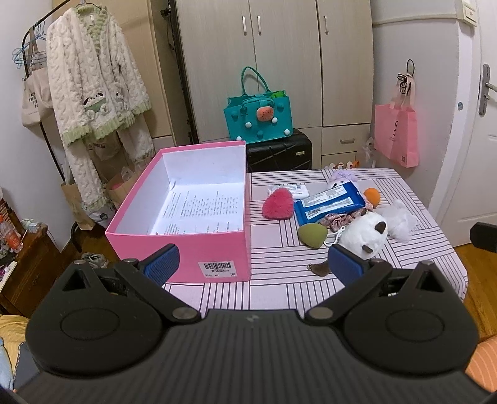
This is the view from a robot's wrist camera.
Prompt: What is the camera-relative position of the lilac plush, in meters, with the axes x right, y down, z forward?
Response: (0.198, -0.031, 0.466)

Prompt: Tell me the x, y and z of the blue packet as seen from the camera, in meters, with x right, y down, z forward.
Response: (0.143, 0.023, 0.405)

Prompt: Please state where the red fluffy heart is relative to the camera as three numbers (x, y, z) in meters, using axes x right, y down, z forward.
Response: (0.050, 0.022, 0.422)

